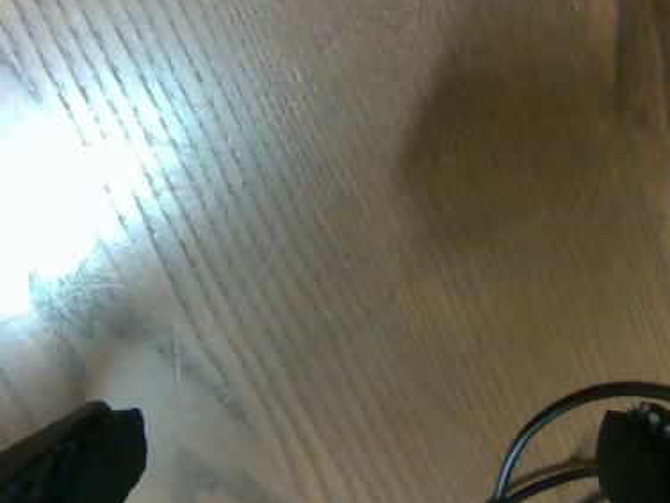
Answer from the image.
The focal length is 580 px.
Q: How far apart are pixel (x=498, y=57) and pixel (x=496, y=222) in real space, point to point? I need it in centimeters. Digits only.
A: 5.9
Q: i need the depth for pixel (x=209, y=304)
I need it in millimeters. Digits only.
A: 228
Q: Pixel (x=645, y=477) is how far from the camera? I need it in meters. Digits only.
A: 0.078
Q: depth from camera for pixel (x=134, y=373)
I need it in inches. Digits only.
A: 9.4
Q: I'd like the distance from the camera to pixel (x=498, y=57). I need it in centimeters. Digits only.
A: 19.6
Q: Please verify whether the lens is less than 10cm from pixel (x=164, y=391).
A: No
